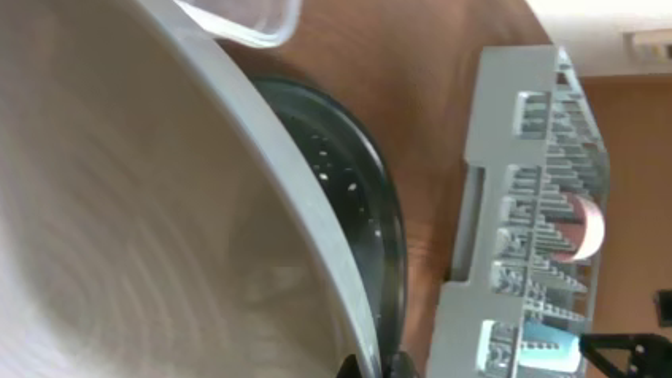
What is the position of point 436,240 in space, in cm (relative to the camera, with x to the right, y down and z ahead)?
(11.9, 6.1, 59.9)

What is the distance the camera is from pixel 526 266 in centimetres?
57.5

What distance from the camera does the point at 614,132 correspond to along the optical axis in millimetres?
1060

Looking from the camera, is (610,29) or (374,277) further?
(610,29)

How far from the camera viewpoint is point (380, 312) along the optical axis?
49.8 cm

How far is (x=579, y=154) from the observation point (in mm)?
920

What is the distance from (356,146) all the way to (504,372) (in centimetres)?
31.4

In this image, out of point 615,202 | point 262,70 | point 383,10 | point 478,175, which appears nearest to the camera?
point 262,70

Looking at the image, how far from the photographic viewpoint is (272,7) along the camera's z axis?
230 mm

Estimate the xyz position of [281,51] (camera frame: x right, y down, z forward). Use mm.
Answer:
(-38, -99, 380)

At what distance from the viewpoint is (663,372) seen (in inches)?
19.82

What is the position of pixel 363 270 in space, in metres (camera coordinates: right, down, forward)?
(0.026, 0.075, 0.470)

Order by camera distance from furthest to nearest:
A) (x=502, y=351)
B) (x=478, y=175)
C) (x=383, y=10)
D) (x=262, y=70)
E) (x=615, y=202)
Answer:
1. (x=615, y=202)
2. (x=478, y=175)
3. (x=502, y=351)
4. (x=383, y=10)
5. (x=262, y=70)

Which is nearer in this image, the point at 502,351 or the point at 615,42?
the point at 502,351

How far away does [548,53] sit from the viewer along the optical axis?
24.88 inches

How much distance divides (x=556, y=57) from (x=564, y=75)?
0.257ft

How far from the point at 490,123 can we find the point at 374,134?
232 millimetres

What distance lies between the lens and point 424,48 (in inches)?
21.70

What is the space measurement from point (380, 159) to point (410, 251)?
0.137 meters

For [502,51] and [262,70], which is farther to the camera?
[502,51]

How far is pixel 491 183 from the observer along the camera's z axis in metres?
0.623

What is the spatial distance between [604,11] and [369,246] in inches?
25.24

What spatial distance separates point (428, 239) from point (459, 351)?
5.41 inches
